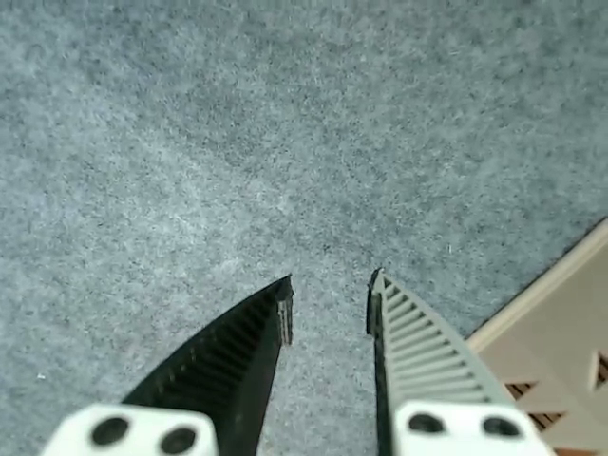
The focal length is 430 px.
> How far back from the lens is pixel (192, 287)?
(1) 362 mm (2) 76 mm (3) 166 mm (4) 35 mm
(3)
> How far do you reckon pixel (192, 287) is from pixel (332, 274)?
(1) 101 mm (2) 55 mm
(2)
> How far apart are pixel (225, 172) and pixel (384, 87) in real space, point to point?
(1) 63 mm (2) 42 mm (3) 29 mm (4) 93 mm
(1)
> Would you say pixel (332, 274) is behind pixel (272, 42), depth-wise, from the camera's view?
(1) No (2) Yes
(2)
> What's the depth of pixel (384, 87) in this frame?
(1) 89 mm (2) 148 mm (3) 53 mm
(2)
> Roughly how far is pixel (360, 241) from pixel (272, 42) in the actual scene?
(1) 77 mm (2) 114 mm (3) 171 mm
(1)
